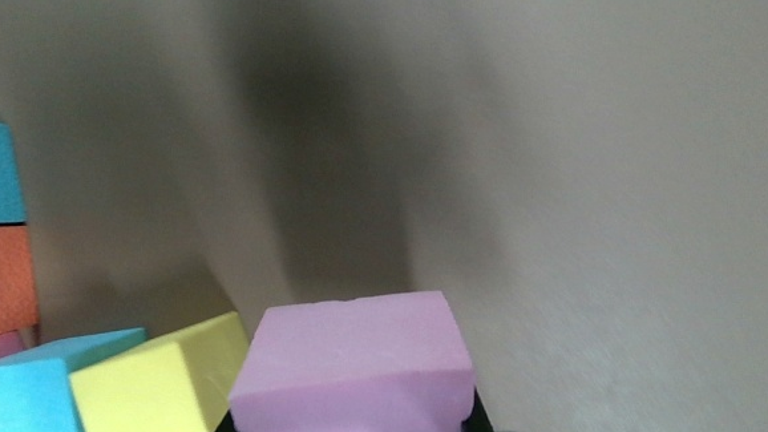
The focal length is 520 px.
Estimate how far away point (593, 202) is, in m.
0.255
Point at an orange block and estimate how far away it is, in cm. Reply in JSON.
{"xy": [0, 277], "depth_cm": 28.1}
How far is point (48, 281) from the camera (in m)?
0.303
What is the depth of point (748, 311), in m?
0.243
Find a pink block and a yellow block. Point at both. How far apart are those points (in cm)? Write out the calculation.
Pink block: at (352, 396), depth ≈ 12.9 cm
Yellow block: at (157, 394), depth ≈ 22.9 cm
Offset in the image plane ≈ 10.2 cm
Depth offset = 22.9 - 12.9 = 10.0 cm
Straight-line distance = √(offset in the image plane² + depth offset²) = √(10.2² + 10.0²) = 14.3 cm
